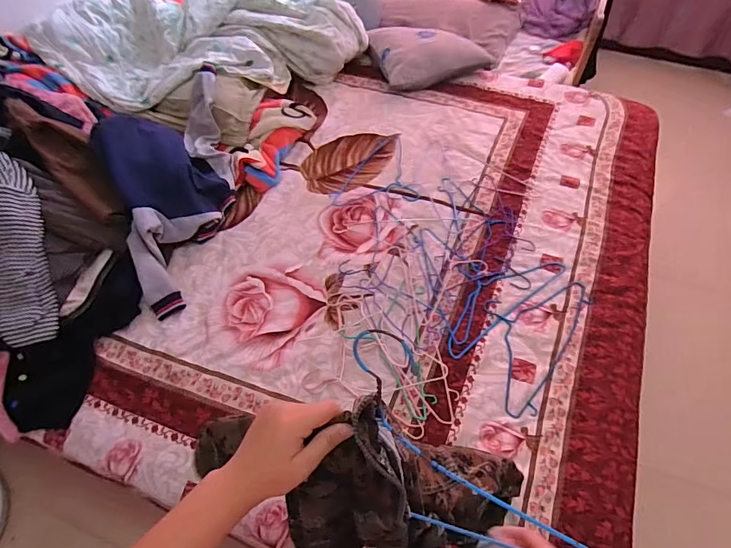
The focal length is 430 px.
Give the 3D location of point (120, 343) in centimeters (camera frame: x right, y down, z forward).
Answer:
(-61.3, 17.7, 109.1)

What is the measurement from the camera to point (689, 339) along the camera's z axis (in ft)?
5.524

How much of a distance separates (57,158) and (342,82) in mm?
1017

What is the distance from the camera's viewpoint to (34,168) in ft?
3.606

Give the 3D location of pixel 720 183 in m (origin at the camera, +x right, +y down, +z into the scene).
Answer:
(1.669, -0.424, 1.993)

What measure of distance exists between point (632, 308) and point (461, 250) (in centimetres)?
47.7

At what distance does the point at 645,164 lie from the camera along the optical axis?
1.447 metres

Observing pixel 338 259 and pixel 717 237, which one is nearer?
pixel 338 259

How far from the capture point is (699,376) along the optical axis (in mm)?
1583

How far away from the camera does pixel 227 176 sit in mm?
1336

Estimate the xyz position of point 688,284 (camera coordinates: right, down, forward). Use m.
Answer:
(1.420, 0.046, 1.844)

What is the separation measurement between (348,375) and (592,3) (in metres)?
2.020

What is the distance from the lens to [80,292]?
3.613ft

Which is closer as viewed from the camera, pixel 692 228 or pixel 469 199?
pixel 469 199

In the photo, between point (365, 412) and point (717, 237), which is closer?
point (365, 412)

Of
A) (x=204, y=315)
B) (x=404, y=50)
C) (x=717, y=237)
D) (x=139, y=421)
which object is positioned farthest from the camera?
(x=717, y=237)

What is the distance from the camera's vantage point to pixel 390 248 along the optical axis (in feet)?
4.083

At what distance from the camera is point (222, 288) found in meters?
1.189

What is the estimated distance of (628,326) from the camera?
1.086 meters

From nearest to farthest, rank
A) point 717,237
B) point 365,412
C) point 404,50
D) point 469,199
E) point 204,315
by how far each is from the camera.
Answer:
point 365,412
point 204,315
point 469,199
point 404,50
point 717,237

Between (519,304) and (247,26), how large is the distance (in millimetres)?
1393

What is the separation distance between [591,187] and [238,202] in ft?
3.655

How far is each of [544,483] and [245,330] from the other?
0.773 m
